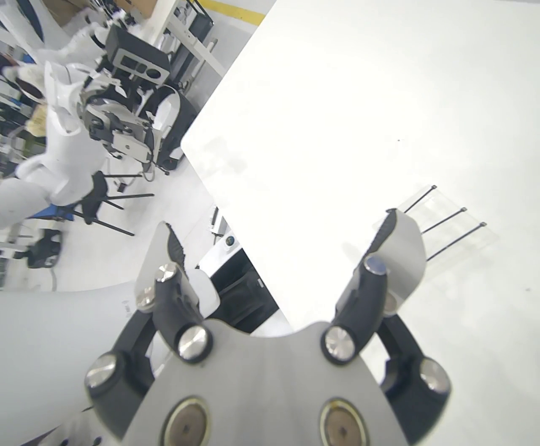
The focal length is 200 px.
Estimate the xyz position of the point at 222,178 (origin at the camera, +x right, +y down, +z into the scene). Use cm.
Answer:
(-13.6, -9.4, 52.1)

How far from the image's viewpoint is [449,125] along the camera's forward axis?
28.8 centimetres

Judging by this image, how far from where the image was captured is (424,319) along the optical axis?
0.26m

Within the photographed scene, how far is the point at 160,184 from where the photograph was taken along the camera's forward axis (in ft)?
6.68

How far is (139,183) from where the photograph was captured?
2.30 m

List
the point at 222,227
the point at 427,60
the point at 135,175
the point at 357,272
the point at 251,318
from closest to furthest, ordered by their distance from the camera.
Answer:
1. the point at 357,272
2. the point at 427,60
3. the point at 251,318
4. the point at 222,227
5. the point at 135,175

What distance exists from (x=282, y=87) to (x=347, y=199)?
33.5 cm

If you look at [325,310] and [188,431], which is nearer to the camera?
[188,431]

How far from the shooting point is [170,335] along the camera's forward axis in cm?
6.2

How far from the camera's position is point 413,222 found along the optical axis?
0.09 meters

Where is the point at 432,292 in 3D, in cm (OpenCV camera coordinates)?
(21.8, 11.1, 26.1)

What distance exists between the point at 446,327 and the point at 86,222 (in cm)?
262.8

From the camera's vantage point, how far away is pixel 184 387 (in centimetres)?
5.0

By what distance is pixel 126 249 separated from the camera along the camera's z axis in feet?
7.10

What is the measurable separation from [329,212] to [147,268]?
31.6 cm

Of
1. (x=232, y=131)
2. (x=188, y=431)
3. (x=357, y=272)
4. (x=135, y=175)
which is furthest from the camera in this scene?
(x=135, y=175)

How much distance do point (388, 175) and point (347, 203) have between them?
77 mm

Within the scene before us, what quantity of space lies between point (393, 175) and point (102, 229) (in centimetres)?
352.5

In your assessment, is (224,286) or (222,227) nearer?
(224,286)

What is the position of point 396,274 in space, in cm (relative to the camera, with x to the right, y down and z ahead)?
(4.9, 2.5, 7.5)

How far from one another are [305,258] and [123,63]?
39.2 cm

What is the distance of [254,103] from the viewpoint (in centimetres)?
51.4

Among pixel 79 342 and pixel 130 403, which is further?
pixel 79 342
